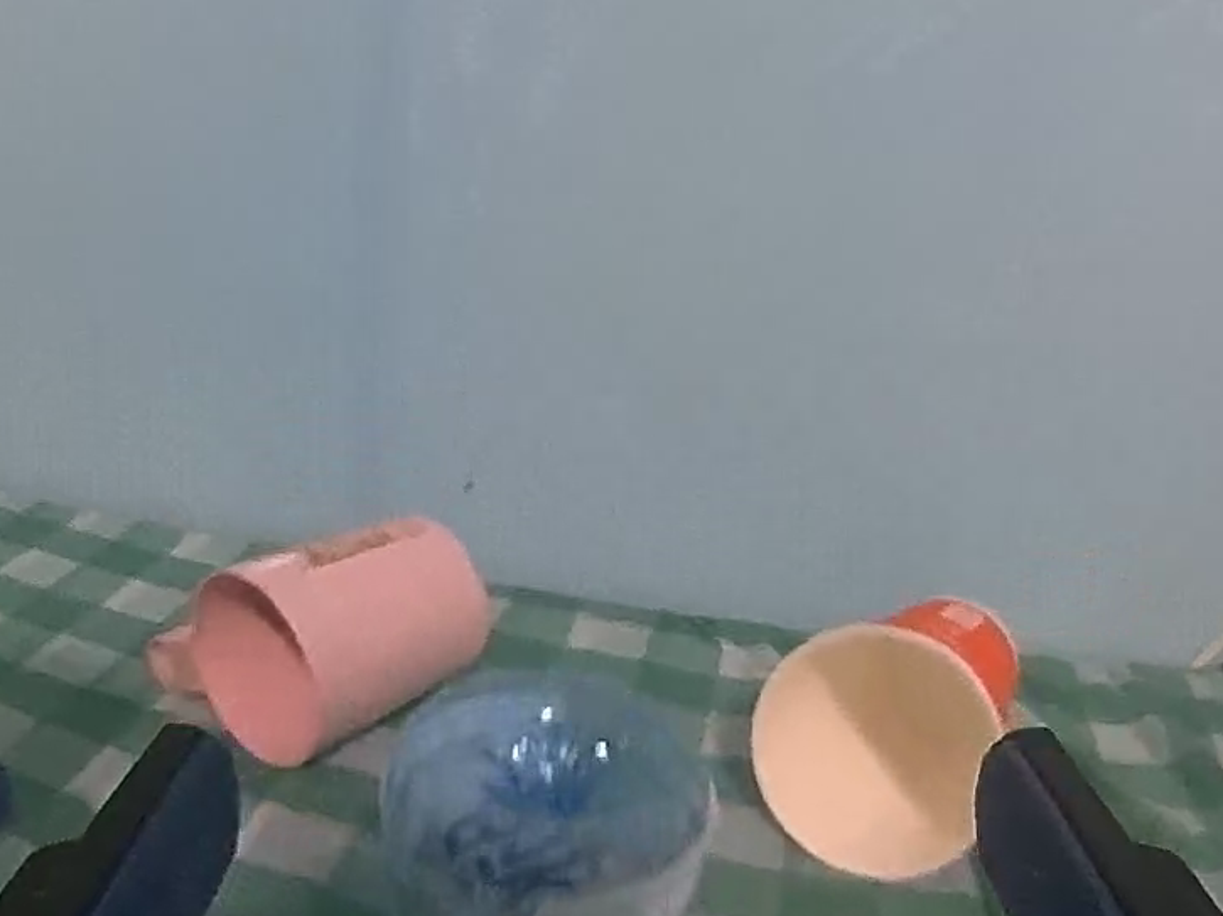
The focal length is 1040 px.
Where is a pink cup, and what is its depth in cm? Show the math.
Position in the image: (366, 592)
Opposite edges: (275, 553), (372, 721)
Size in pixels = sqrt((372 - 275)**2 + (721 - 553)**2) = 194 px
True size ~ 6.8 cm
Depth = focal length * true size / size in pixels = 1040 * 6.8 / 194 = 36.5 cm
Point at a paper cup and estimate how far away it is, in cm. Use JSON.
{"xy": [872, 738], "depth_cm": 35.8}
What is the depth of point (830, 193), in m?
0.429
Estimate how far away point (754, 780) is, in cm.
37.5
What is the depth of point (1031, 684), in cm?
45.0
